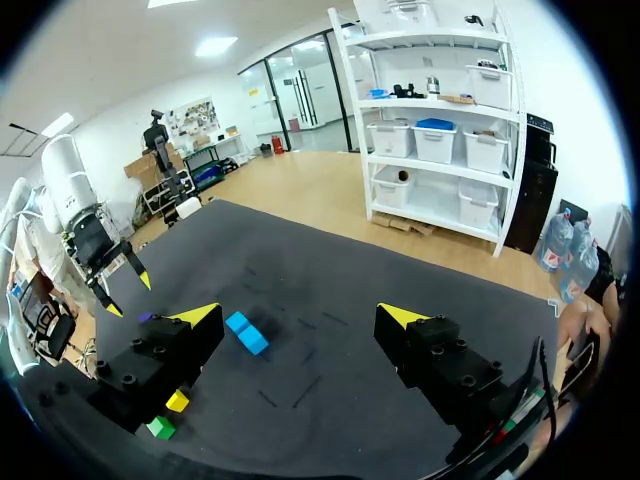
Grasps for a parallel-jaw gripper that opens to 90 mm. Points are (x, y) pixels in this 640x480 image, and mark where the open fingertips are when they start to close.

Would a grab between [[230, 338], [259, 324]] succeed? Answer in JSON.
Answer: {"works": true}

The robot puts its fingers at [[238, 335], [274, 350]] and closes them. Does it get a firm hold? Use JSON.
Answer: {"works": false, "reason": "finger_hits_object"}

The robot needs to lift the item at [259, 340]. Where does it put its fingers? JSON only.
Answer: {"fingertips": [[237, 345], [260, 325]]}

